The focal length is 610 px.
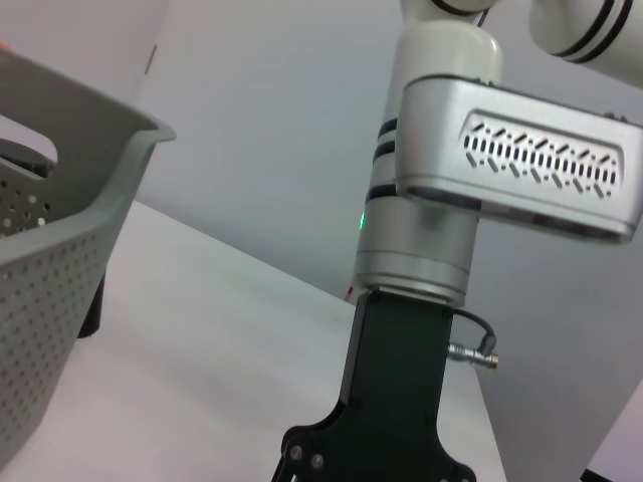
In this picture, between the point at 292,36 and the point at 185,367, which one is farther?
the point at 292,36

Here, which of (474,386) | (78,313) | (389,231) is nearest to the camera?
(389,231)

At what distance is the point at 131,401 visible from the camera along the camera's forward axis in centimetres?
41.8

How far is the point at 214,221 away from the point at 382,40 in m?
0.340

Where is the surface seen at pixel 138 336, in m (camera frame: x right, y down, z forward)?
(-0.144, 0.075, 0.502)

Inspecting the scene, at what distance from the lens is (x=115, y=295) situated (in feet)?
1.815

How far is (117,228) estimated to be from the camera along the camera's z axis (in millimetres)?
306

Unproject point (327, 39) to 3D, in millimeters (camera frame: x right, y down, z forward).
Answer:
(16, -273, 816)

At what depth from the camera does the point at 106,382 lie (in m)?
0.427

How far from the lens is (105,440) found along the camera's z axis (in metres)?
0.372

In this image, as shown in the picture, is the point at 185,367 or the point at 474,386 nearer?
the point at 185,367

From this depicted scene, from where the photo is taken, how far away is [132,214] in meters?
0.785

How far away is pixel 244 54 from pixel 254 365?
18.43 inches

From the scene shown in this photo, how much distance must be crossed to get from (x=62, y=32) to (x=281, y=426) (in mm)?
475

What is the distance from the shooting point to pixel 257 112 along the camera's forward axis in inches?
33.37

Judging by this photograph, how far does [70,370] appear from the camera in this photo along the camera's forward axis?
1.383ft

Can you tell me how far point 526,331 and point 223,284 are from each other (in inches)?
16.93

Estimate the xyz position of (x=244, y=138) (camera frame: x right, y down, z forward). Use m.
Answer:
(-0.098, -0.150, 0.857)

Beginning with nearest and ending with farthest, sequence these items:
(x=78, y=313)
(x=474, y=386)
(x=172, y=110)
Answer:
(x=78, y=313) → (x=474, y=386) → (x=172, y=110)

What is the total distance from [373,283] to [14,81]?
9.44 inches

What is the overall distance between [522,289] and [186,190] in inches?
19.32

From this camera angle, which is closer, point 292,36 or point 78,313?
point 78,313

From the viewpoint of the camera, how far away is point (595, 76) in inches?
30.67
